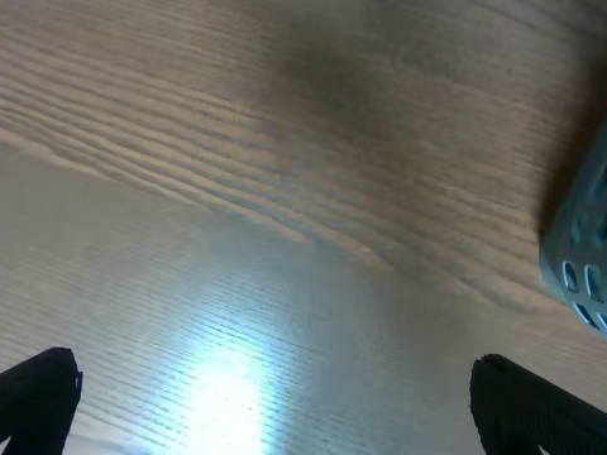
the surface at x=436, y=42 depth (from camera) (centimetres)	29.5
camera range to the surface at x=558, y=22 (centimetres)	29.8
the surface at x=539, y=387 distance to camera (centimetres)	7.5
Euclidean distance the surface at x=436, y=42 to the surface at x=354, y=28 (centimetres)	5.9
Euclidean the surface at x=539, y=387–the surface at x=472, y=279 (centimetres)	23.8
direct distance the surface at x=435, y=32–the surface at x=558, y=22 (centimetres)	8.6
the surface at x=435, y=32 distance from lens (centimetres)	29.5
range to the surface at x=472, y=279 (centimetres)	30.0
